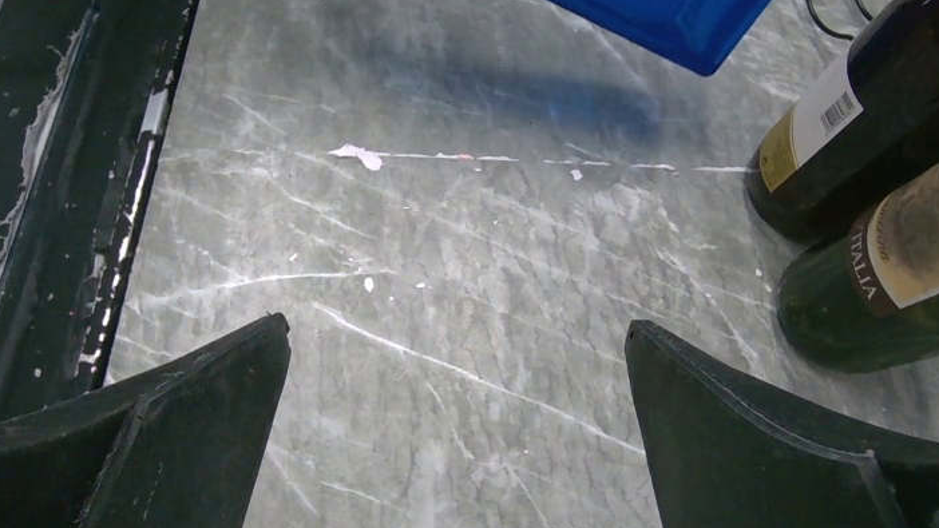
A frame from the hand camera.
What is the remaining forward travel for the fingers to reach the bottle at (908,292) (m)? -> The bottle at (908,292): 0.062 m.
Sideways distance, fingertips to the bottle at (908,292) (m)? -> It comes to 0.184 m to the right.
